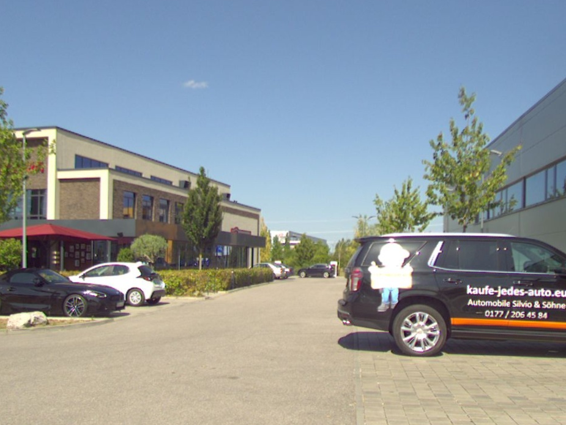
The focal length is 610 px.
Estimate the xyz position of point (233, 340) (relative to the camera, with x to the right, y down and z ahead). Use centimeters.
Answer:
(-97, 240, 1155)

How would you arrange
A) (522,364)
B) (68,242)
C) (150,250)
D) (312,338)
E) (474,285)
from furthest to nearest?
(68,242) → (150,250) → (312,338) → (474,285) → (522,364)

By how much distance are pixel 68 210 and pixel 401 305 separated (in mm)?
30896

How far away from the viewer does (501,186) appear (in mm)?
14552

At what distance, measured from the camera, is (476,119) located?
1541 cm

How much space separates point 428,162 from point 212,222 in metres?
17.3

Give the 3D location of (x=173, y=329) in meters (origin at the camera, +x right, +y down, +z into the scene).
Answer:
(-2.50, 2.59, 13.65)

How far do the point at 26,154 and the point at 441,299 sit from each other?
417 inches

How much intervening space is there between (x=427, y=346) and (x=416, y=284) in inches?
37.9

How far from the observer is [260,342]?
11.2 meters

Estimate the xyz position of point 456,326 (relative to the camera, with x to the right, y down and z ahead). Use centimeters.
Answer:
(272, 175, 967)

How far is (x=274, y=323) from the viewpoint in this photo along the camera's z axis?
14.9 m

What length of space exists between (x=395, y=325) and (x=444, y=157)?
7.06 metres

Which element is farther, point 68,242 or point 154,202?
point 154,202

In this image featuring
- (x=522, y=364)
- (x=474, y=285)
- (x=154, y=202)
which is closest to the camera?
(x=522, y=364)

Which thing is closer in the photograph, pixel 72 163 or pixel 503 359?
pixel 503 359

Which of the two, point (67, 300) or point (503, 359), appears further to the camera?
point (67, 300)

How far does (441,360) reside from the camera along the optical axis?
9263 millimetres

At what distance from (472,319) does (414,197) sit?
2098 centimetres

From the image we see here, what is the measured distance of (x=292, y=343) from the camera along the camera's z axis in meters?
11.3

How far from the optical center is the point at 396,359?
30.6 ft

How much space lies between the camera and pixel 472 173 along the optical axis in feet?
46.4

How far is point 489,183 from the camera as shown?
15.0 m
